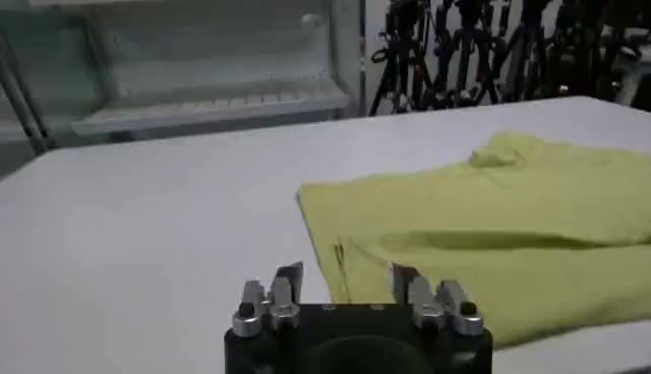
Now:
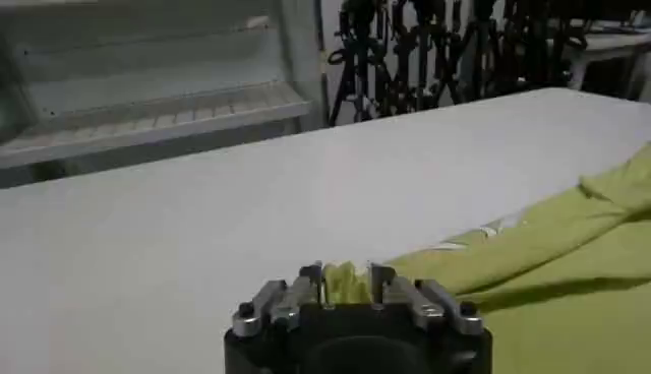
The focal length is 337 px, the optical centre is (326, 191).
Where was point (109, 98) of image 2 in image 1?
[176, 81]
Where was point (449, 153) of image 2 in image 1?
[456, 146]
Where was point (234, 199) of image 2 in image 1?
[271, 166]
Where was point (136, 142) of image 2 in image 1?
[196, 120]
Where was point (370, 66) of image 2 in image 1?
[410, 66]
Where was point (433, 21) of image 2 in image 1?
[478, 26]
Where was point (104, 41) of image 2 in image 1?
[177, 31]
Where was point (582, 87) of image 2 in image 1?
[633, 100]
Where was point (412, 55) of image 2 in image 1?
[453, 58]
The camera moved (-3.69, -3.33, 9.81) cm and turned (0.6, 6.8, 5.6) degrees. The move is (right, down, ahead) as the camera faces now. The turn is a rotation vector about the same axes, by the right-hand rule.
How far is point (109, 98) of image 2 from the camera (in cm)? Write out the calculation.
Same point in image 1: (176, 81)
Lens distortion: small
Corrected for the turn = (176, 81) rotated by (-0.6, -6.8, -5.6) degrees = (115, 96)
Disparity in x = 115 - 109 = 6 px, too small to triangulate
Depth by eye ≈ 119.6 cm
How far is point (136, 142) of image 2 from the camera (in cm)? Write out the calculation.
Same point in image 1: (196, 120)
Lens distortion: small
Corrected for the turn = (196, 120) rotated by (-0.6, -6.8, -5.6) degrees = (141, 136)
Disparity in y = 136 - 142 = -6 px, too small to triangulate
Depth by eye ≈ 94.4 cm
